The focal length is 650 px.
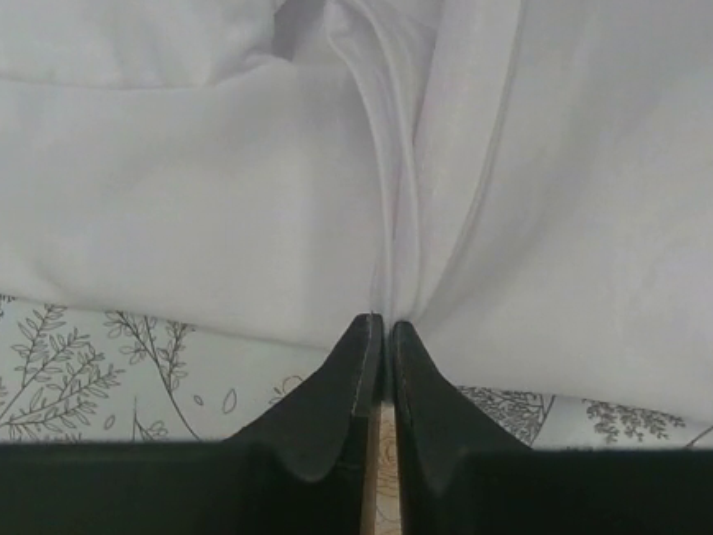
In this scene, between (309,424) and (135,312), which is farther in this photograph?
(135,312)

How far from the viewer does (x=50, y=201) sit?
23.4 centimetres

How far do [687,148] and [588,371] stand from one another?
0.078 metres

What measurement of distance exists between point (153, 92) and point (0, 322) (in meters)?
0.100

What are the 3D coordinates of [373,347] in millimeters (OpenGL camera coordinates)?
(3, -15, -121)

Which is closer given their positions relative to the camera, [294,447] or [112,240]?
[294,447]

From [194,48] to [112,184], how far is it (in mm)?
56

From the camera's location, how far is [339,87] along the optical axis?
0.706 feet

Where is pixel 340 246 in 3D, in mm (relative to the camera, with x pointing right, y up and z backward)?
(-5, 7, -220)

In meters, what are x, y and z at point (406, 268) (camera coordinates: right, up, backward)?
(0.012, 0.000, -0.153)

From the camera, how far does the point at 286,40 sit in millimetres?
221

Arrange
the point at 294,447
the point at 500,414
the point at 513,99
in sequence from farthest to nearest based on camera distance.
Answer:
the point at 500,414 > the point at 513,99 > the point at 294,447

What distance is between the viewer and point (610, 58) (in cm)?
19.3

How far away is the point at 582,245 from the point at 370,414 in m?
0.132

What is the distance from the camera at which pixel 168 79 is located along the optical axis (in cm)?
22.7

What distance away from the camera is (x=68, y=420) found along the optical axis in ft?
0.774

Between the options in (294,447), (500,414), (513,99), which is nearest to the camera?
(294,447)

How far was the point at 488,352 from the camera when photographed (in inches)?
7.90

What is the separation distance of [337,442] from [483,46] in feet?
0.382

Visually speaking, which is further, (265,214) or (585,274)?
(265,214)

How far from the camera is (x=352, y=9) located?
0.196 metres

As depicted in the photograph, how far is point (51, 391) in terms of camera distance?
23.6 centimetres

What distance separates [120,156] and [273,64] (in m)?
0.064
